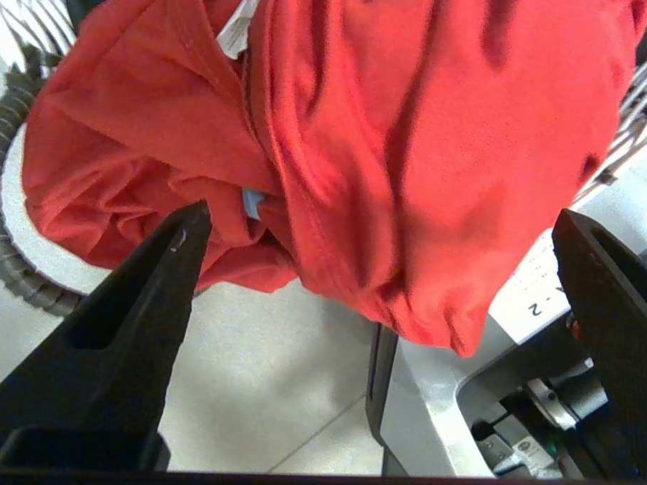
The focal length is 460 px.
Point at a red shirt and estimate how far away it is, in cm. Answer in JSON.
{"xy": [384, 134], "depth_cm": 16.3}
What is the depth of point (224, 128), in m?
0.168
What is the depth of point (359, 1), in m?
0.149
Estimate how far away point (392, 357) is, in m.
0.407
